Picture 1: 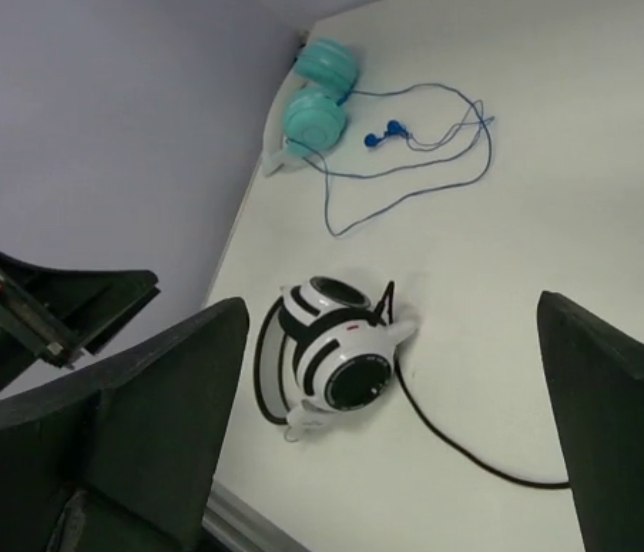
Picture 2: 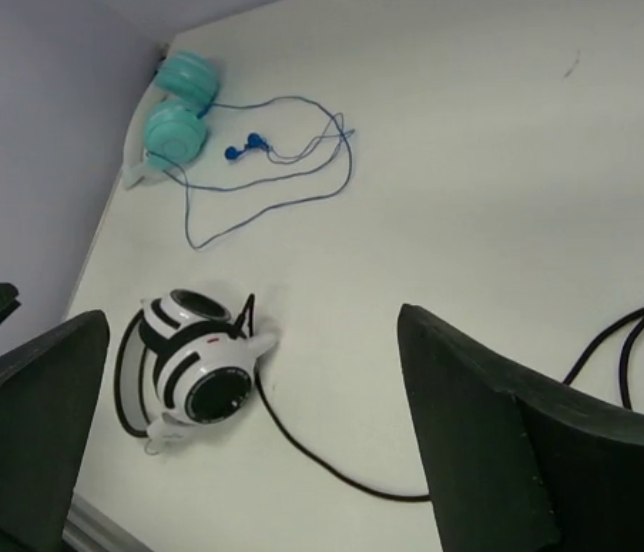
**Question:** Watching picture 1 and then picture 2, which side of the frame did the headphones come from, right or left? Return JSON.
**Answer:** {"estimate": "right"}

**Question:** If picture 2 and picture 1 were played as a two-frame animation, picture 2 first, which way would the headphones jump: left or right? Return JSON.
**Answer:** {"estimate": "right"}

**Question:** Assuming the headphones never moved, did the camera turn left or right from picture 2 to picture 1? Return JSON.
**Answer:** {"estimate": "left"}

